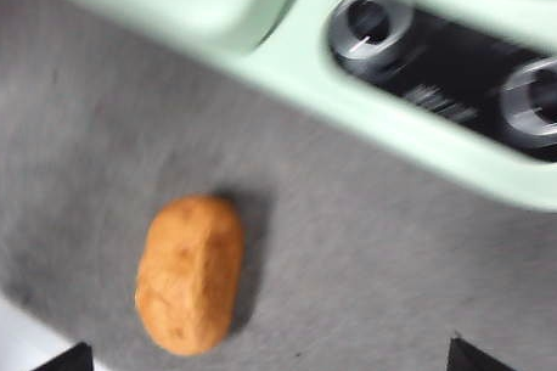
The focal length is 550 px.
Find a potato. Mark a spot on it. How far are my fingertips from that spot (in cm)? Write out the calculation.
Where the fingertips would meet: at (274, 359), depth ≈ 12.3 cm
Potato: at (191, 259), depth ≈ 29.3 cm
Ahead = object depth − fingertip depth = 29.3 − 12.3 = 17.0 cm
Right of the fingertips ≈ -4.3 cm
Down from the fingertips ≈ -1.3 cm
Straight-line distance = √(ahead² + right² + down²) = √(17.0² + (-4.3)² + (-1.3)²) = 17.6 cm
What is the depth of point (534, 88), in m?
0.229
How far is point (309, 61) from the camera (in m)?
0.276
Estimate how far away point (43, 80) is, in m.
0.387
